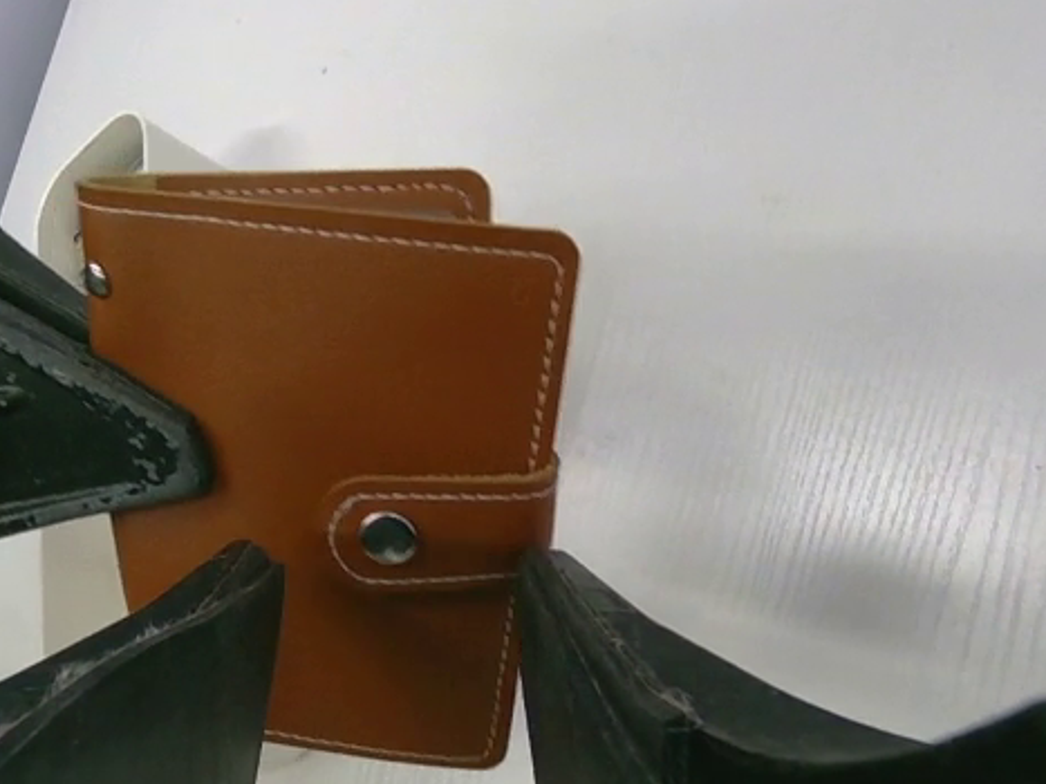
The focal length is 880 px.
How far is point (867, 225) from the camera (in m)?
0.289
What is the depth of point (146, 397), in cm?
15.5
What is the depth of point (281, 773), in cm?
39.2
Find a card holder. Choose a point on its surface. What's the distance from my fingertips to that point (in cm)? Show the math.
Where the fingertips would meet: at (394, 560), depth ≈ 14.9 cm
Card holder: at (348, 390), depth ≈ 14.7 cm
Forward = object depth - fingertip depth = 14.7 - 14.9 = -0.2 cm
Right of the fingertips ≈ -0.8 cm
Down from the fingertips ≈ -2.9 cm
Straight-line distance = sqrt(forward^2 + right^2 + down^2) = sqrt((-0.2)^2 + (-0.8)^2 + (-2.9)^2) = 3.0 cm
